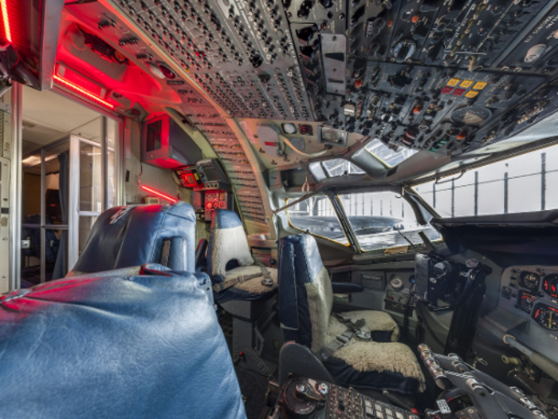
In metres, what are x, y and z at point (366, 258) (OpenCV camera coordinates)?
(1.14, 0.65, 2.68)

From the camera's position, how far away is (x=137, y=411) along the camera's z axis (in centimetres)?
35

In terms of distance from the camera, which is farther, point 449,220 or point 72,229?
point 72,229

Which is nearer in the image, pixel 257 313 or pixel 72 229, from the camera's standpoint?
pixel 257 313

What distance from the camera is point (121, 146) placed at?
3.15m

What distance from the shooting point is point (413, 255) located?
2.33 meters

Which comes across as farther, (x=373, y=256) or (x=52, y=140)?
(x=52, y=140)

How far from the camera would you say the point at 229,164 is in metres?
3.30

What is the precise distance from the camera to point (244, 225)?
3895 mm

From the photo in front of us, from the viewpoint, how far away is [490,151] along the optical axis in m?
1.51

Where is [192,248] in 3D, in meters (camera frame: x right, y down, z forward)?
(-0.51, 0.23, 1.22)

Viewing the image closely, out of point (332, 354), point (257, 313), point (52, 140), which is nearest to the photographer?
point (332, 354)

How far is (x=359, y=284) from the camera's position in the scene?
94.8 inches

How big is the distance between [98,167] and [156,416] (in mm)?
3835

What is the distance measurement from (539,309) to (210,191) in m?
4.02

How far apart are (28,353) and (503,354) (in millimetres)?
2365

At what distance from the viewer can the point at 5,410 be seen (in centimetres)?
25

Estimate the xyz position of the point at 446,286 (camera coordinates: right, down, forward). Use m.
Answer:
(1.27, 0.58, 1.55)

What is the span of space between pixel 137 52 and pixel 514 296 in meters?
3.23

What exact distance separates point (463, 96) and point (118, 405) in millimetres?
1570

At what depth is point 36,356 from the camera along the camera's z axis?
29cm

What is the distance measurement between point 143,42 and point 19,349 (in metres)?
1.89

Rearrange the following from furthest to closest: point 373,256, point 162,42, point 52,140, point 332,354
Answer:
point 52,140 → point 373,256 → point 332,354 → point 162,42
